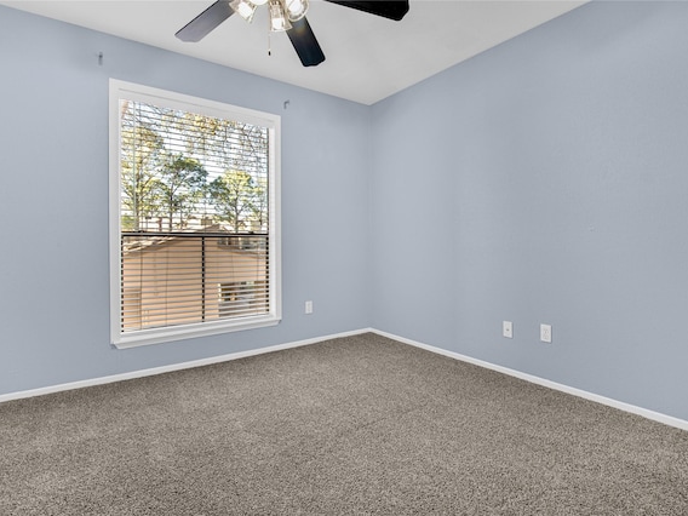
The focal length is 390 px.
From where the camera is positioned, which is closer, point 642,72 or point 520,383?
point 642,72

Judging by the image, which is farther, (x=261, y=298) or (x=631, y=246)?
(x=261, y=298)

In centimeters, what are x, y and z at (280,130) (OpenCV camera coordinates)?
(-59, -119, 363)

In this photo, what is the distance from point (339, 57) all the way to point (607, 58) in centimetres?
188

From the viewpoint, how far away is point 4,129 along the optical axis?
2.51 m

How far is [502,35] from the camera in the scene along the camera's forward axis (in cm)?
279

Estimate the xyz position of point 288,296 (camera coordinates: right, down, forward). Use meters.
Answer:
(-0.52, 0.36, 3.71)

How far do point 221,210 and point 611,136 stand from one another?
290 centimetres

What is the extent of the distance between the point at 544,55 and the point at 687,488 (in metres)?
2.57

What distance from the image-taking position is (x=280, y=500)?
1.50 metres

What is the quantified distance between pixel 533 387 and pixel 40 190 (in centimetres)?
355

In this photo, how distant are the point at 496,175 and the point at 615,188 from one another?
0.85 meters

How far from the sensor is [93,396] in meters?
2.59

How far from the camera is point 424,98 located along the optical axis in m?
3.56

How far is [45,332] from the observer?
2.64 m

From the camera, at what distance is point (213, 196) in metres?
3.34

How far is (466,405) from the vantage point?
2.35 metres

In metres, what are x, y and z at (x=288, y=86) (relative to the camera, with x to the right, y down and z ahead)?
(-0.52, -1.62, 3.68)

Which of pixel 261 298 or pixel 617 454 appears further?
pixel 261 298

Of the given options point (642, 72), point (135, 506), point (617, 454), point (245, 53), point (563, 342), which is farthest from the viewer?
point (245, 53)

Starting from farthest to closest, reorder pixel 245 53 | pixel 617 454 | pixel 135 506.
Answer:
pixel 245 53 > pixel 617 454 > pixel 135 506

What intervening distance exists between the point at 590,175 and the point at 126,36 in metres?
3.34

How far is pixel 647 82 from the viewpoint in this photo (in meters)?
2.12
